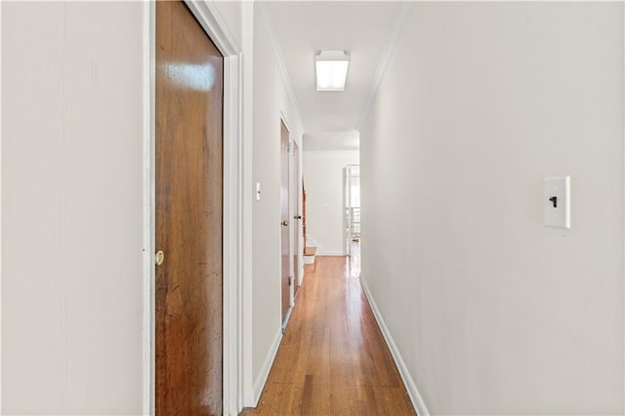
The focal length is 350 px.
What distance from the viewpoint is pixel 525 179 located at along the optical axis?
0.89 metres

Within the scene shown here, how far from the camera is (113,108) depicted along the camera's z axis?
0.81m

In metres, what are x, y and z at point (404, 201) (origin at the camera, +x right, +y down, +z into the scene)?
(0.59, -0.04, 2.23)

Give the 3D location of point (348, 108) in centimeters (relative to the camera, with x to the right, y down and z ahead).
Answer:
(44, -122, 428)

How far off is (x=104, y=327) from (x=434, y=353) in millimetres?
1401

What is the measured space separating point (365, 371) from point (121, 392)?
176 centimetres

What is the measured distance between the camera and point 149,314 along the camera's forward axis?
0.96 meters

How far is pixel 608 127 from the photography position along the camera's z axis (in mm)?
631

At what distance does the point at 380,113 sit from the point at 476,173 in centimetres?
218

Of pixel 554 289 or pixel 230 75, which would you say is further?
pixel 230 75

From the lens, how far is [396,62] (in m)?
2.45

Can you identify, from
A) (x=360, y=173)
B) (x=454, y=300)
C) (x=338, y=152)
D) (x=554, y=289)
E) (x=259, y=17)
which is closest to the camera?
(x=554, y=289)

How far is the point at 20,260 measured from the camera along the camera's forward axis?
584mm

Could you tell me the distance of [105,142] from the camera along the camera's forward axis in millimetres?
785

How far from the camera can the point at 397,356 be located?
234cm

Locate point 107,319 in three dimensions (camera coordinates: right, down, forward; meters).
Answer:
(-0.47, 0.26, 0.79)

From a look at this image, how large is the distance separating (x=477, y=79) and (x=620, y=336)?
846 millimetres

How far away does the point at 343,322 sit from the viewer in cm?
321

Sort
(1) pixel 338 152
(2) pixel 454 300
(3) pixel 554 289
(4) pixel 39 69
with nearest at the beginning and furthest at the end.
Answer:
(4) pixel 39 69
(3) pixel 554 289
(2) pixel 454 300
(1) pixel 338 152

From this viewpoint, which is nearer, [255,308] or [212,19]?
[212,19]

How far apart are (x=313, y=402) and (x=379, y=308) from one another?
1.44 metres

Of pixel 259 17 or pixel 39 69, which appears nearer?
pixel 39 69

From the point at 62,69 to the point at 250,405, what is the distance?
5.82 ft
